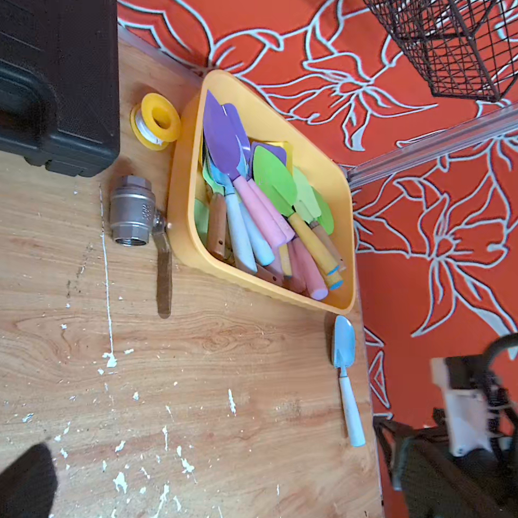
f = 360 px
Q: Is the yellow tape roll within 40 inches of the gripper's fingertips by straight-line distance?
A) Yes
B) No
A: A
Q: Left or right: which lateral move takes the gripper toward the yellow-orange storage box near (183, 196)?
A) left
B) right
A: A
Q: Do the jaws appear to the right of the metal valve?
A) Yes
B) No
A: A
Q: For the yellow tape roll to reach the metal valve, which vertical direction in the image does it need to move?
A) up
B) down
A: B
